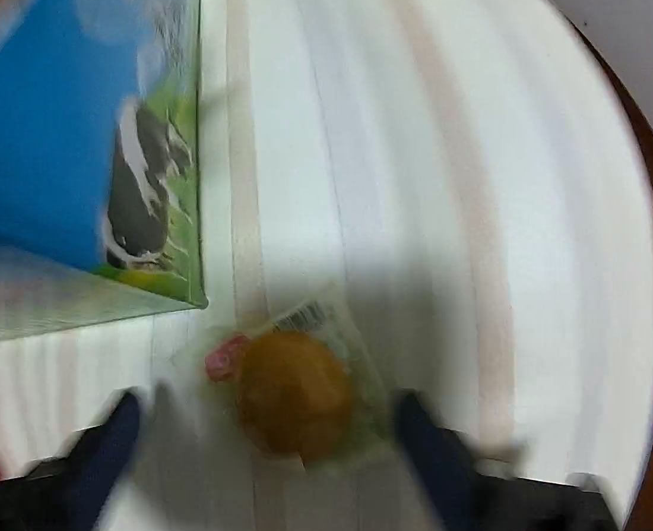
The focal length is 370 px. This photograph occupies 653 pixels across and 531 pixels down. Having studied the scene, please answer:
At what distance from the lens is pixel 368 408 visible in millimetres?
122

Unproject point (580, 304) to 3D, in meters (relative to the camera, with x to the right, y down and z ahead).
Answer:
(0.099, 0.012, 0.115)

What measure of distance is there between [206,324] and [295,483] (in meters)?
0.07

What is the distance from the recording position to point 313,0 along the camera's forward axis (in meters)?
0.16

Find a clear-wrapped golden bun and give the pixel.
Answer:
[295, 397]

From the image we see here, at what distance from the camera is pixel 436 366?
4.72 inches

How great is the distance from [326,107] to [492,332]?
0.11m

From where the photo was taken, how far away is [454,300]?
0.12 metres

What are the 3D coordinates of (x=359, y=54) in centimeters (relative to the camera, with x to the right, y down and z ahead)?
(1.8, -9.5, 14.7)

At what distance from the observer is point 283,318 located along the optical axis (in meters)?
0.13

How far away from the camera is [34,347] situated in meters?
0.14

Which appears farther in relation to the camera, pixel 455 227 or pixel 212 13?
pixel 212 13

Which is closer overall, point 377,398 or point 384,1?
point 377,398

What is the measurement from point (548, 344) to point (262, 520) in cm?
12.8

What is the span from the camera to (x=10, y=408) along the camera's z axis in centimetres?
13.8

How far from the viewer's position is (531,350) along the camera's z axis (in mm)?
116

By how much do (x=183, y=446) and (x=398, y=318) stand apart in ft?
0.32
